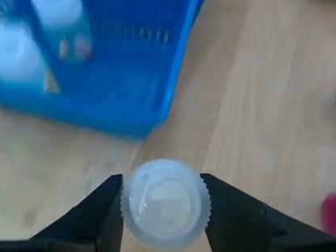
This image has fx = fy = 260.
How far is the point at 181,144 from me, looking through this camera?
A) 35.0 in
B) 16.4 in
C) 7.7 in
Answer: C
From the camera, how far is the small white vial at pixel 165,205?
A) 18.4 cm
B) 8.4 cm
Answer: B
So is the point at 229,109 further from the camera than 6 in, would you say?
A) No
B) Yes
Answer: B
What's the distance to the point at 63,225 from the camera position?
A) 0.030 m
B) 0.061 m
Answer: B
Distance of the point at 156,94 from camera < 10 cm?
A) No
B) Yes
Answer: A
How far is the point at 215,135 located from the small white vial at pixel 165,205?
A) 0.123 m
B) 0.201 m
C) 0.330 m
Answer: A
